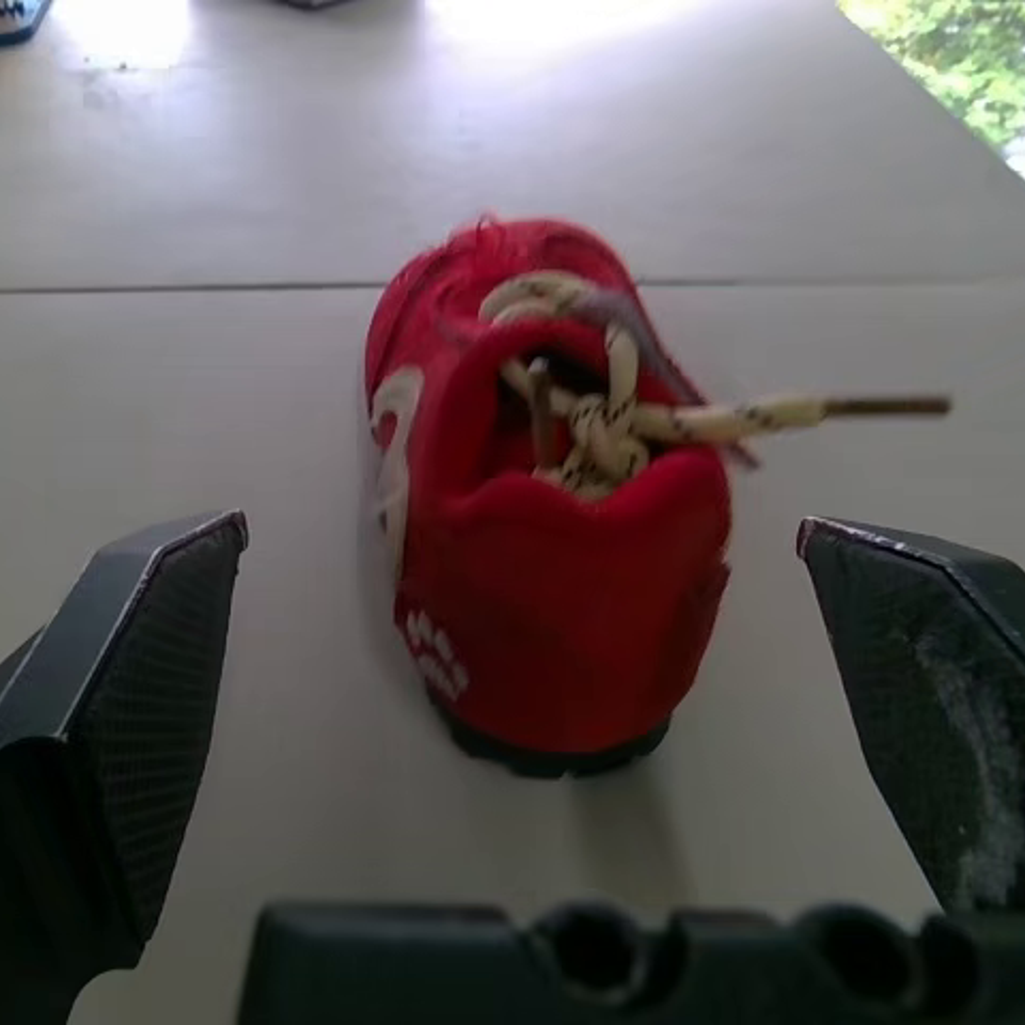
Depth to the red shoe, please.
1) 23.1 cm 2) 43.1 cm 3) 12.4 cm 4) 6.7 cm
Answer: 3) 12.4 cm
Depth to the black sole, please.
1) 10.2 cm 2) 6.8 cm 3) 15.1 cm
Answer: 3) 15.1 cm
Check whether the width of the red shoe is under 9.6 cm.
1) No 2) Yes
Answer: 2) Yes
